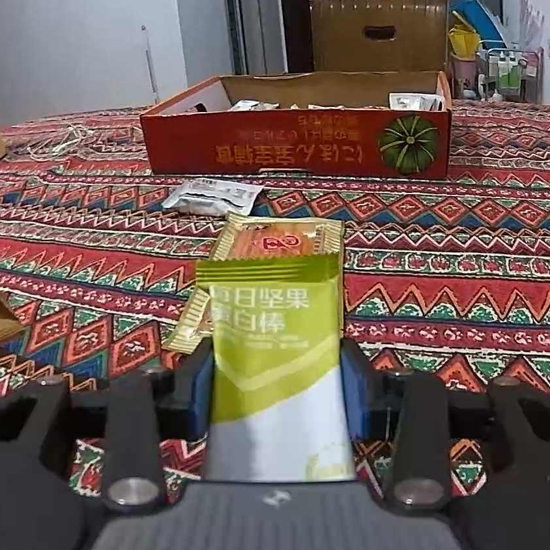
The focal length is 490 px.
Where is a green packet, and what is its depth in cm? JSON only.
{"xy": [278, 413], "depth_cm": 11.9}
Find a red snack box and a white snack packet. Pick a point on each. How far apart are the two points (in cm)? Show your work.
Red snack box: pixel (191, 133), depth ≈ 49.8 cm
White snack packet: pixel (213, 198), depth ≈ 42.9 cm
Offset across the image ≈ 8.1 cm
Depth offset = 49.8 - 42.9 = 6.9 cm
Straight-line distance = sqrt(offset across the image^2 + depth offset^2) = sqrt(8.1^2 + 6.9^2) = 10.6 cm
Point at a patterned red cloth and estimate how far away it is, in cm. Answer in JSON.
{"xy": [532, 266], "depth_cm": 30.8}
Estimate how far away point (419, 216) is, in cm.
39.0
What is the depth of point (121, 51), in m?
2.922
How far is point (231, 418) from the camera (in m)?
0.118
